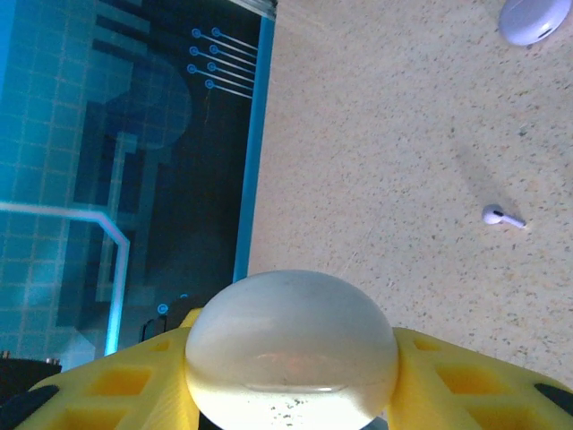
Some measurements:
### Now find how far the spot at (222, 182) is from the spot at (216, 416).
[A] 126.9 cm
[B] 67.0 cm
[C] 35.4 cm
[B] 67.0 cm

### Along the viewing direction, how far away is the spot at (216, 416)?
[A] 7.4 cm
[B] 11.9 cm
[A] 7.4 cm

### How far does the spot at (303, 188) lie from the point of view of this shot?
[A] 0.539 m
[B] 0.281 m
[A] 0.539 m

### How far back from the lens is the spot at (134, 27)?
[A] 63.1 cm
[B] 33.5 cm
[A] 63.1 cm

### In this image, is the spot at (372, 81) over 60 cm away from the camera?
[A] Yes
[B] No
[B] No

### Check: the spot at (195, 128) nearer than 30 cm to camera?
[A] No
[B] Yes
[A] No

